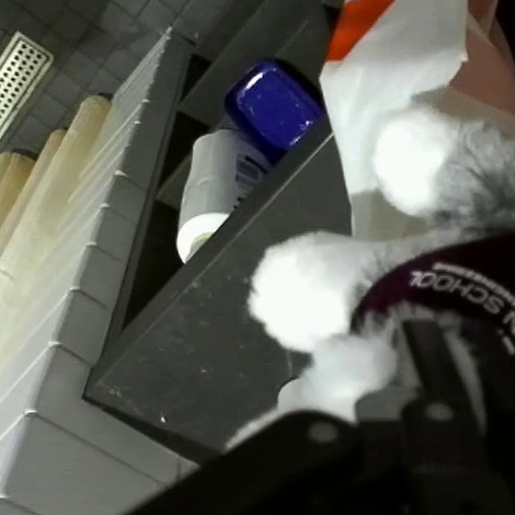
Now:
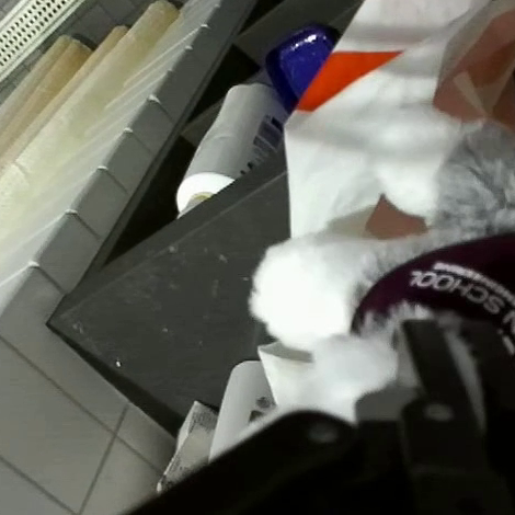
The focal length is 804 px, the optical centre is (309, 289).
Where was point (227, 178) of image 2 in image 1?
[222, 214]
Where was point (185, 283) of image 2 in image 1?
[215, 316]
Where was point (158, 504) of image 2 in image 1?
on the gripper
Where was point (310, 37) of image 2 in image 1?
[260, 74]
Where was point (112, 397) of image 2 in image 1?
[163, 455]
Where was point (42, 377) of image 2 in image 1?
[92, 448]
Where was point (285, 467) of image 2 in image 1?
on the gripper
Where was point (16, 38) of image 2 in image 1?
out of view
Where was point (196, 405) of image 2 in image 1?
hidden
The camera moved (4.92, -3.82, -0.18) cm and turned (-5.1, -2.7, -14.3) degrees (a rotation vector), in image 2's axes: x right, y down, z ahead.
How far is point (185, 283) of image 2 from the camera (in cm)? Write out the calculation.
Match in image 1: (215, 316)
Lens distortion: small
With the camera's turn undone = (215, 316) rotated by (5.1, 2.7, 14.3) degrees = (258, 226)
Shift in x = 258 − 185 = 73 px
Pixels from centre = 258 − 309 = -51 px
Depth = (focal length × move right − pixels from centre × move ahead) / shift = (804 × 4.92 − (-51) × (-0.18)) / 73 = (3955.68 − 9.18) / 73 = 3946.5 / 73 = 54.1 cm
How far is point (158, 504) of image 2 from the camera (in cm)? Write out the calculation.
Match in image 1: it moves with the camera, so can't triangulate
Depth by eye ≈ 10.2 cm
